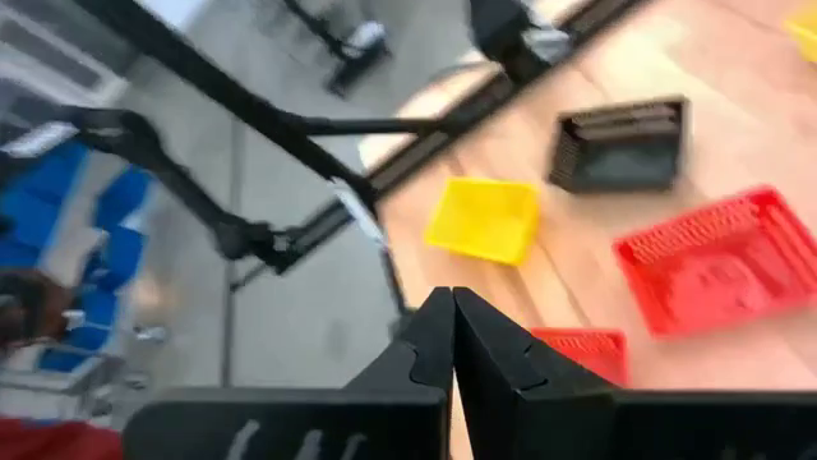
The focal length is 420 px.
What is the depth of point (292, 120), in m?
0.641
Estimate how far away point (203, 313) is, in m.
2.777
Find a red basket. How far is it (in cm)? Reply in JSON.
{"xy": [719, 267], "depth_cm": 43.6}
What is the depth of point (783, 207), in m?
0.378
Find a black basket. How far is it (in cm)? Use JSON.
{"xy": [619, 142], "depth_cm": 56.0}
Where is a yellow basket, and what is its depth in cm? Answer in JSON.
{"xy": [483, 224], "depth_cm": 64.2}
